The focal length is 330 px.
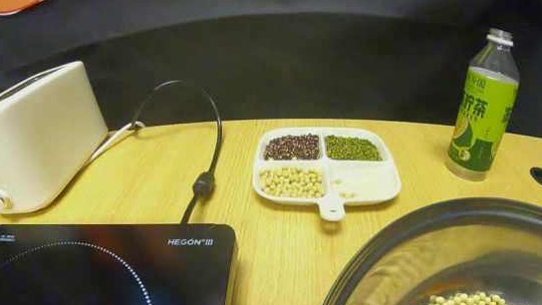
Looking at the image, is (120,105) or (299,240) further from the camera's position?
(120,105)

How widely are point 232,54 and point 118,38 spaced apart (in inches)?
7.83

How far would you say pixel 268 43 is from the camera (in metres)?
0.48

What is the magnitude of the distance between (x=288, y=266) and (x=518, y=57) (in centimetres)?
61.6

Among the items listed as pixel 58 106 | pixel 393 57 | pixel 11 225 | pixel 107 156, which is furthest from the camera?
pixel 393 57

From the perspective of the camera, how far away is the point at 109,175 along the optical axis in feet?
1.25

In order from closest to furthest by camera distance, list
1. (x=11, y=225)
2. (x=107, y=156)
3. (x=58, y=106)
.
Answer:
1. (x=11, y=225)
2. (x=58, y=106)
3. (x=107, y=156)

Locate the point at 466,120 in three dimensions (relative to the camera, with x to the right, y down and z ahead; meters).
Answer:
(0.209, -0.053, 0.302)

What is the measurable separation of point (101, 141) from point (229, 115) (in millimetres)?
218

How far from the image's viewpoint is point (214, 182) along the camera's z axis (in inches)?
13.10

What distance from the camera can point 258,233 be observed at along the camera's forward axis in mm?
271

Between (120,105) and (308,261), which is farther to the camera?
(120,105)

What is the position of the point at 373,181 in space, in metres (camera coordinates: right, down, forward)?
(0.103, 0.031, 0.310)

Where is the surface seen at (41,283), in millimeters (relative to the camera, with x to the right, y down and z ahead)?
(-173, 96, 172)

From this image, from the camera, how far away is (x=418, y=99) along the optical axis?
0.52 meters

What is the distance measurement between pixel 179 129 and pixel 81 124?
0.15 meters

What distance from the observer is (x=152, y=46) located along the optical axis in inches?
18.85

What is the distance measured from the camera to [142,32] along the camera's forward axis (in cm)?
46.5

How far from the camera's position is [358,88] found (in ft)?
1.71

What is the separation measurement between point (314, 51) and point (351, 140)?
0.20 meters

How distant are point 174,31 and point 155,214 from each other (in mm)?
343

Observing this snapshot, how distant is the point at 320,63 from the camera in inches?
19.71

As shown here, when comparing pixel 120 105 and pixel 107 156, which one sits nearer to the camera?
pixel 107 156
